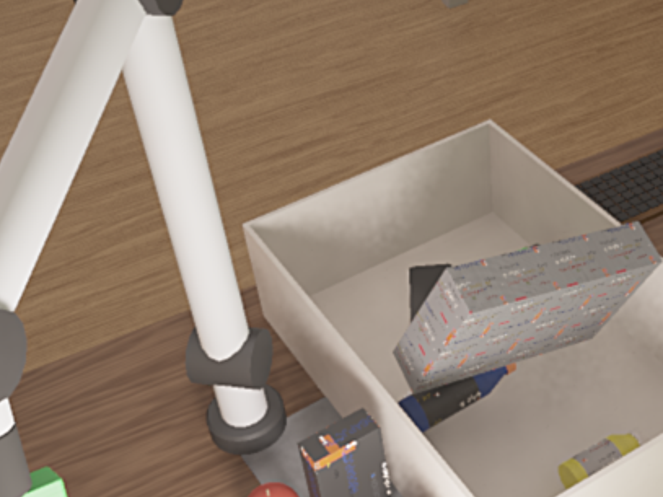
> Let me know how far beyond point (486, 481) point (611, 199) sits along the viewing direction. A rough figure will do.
0.4 m
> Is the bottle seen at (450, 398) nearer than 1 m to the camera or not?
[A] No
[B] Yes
[A] No
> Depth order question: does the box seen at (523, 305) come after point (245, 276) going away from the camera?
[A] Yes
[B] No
[B] No
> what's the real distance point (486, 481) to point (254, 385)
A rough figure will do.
0.3 m
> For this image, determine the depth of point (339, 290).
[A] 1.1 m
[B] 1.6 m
[B] 1.6 m
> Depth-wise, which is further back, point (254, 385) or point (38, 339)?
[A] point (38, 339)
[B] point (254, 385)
[A] point (38, 339)
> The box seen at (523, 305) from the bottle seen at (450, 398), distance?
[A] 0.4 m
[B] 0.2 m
[B] 0.2 m
